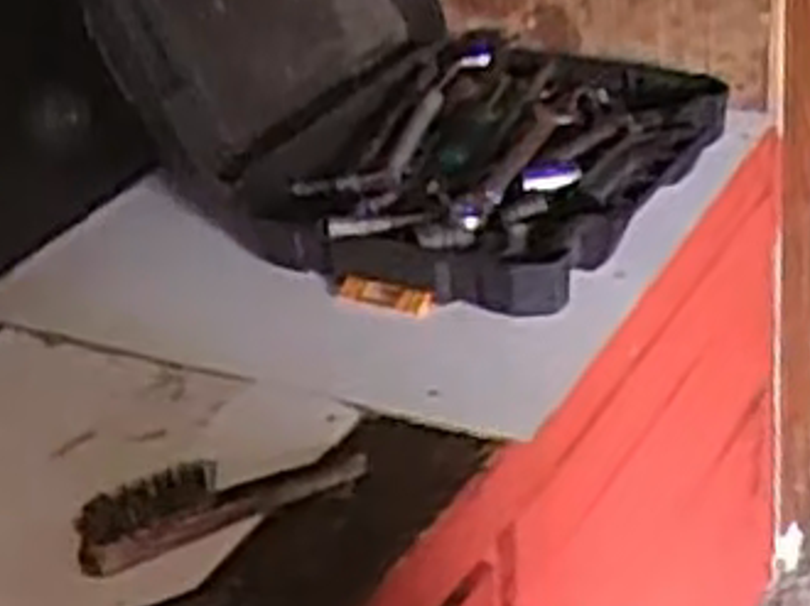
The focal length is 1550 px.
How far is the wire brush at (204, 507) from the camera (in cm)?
109.4
